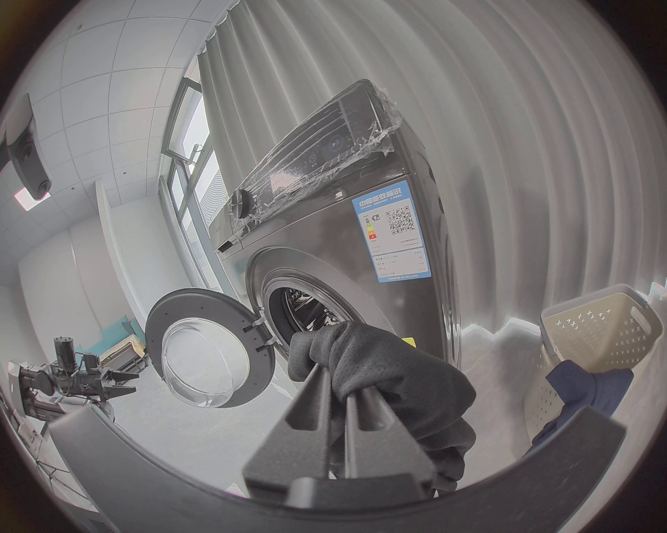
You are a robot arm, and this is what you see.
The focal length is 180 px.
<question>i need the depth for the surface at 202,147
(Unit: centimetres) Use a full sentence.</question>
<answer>From where the picture was taken, the surface at 202,147 is about 160.2 centimetres away.</answer>
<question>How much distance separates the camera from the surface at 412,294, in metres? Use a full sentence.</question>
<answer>From the viewpoint of this photo, the surface at 412,294 is 0.213 metres away.</answer>
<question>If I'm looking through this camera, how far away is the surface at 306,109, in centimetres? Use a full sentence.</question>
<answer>The surface at 306,109 is at a depth of 67.2 centimetres.</answer>
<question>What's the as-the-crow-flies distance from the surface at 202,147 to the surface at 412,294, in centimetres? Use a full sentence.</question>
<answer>Taking depth into account, the surface at 202,147 and the surface at 412,294 are 260.5 centimetres apart.</answer>
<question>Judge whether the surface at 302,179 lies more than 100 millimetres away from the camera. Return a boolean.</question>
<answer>true</answer>
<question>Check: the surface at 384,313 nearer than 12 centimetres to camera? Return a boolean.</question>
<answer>false</answer>
